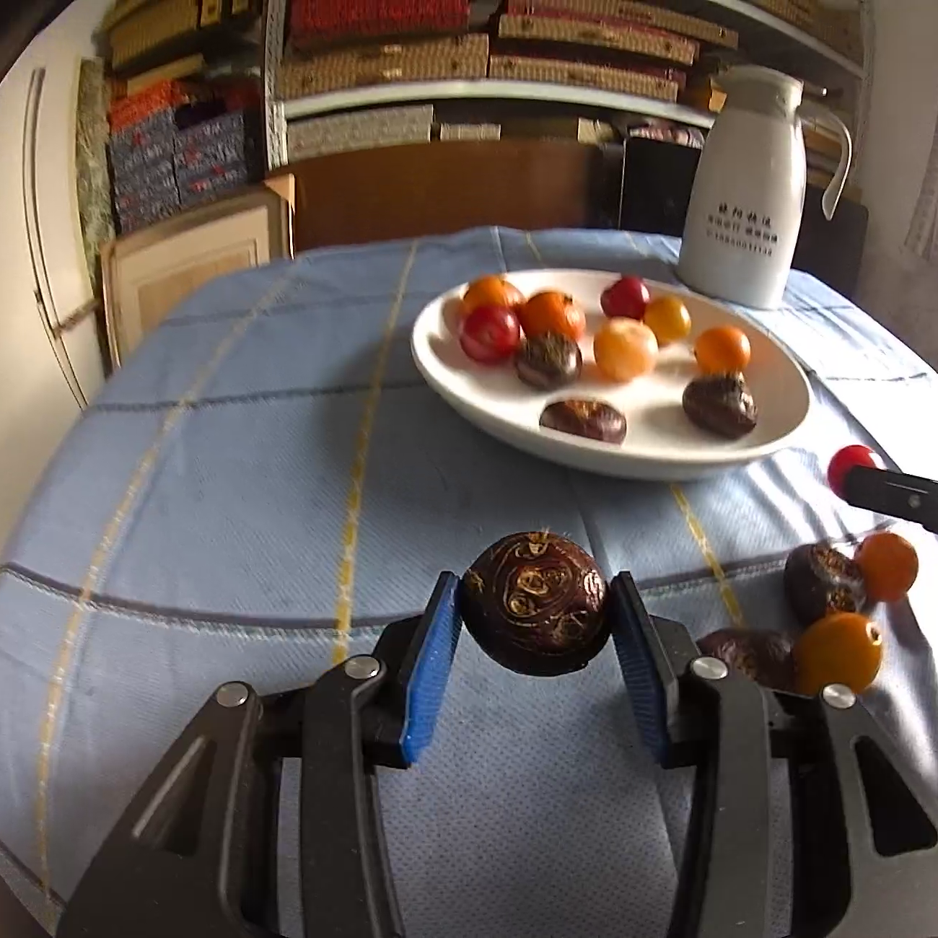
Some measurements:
If the wrist camera were rolled a full turn about its viewing axis before the shot, which side of the white thermos jug would the red fruit located at 490,330 appear on, left or right? Answer: left
In a list sorted by increasing x-coordinate, would an object exactly at the image centre come before or after the white thermos jug? Answer: before
If this were one lens of a stereo pair, which would show the smaller disparity between left and right images: the white thermos jug or the dark fruit located at 534,591? Answer: the white thermos jug
Assuming identical actual sizes, which would cover more pixels: the white thermos jug or the dark fruit located at 534,591? Answer: the dark fruit
